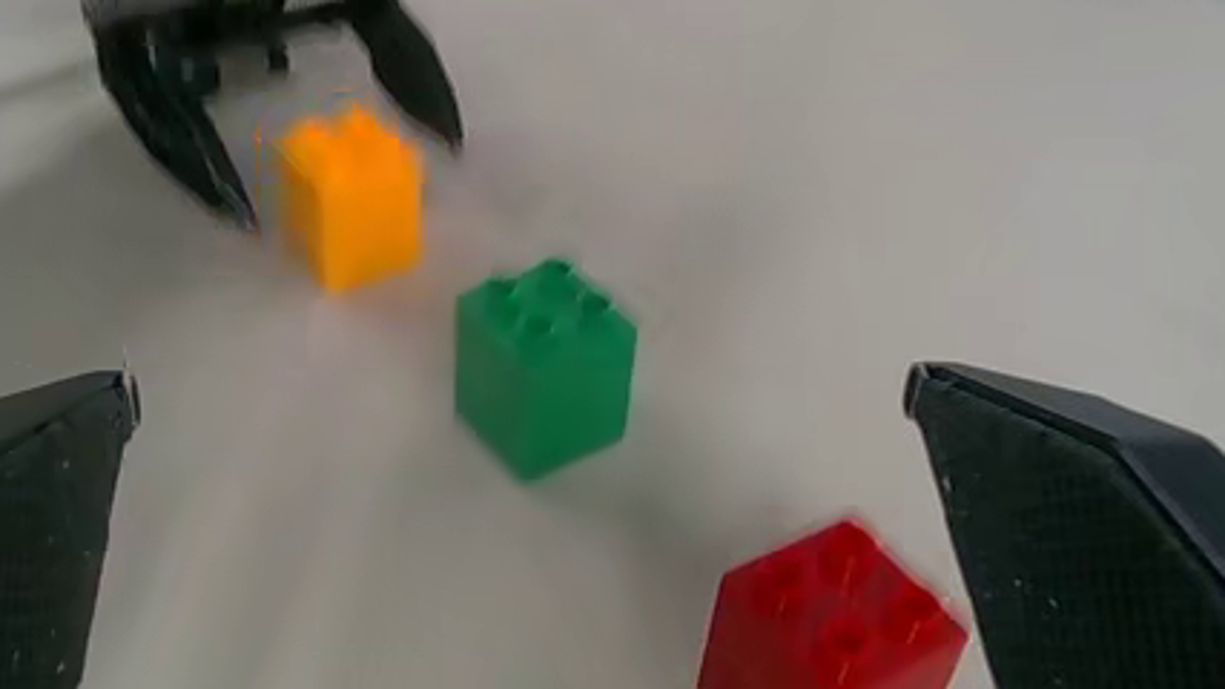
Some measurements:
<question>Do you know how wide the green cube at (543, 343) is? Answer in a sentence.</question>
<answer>The real width of the green cube at (543, 343) is roughly 4.2 cm.</answer>
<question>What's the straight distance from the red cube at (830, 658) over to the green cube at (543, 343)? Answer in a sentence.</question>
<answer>The green cube at (543, 343) lies at a distance from the red cube at (830, 658) of about 9.5 cm.</answer>
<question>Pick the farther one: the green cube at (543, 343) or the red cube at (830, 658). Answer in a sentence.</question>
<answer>Between the green cube at (543, 343) and the red cube at (830, 658), the more distant from the lens is the green cube.</answer>
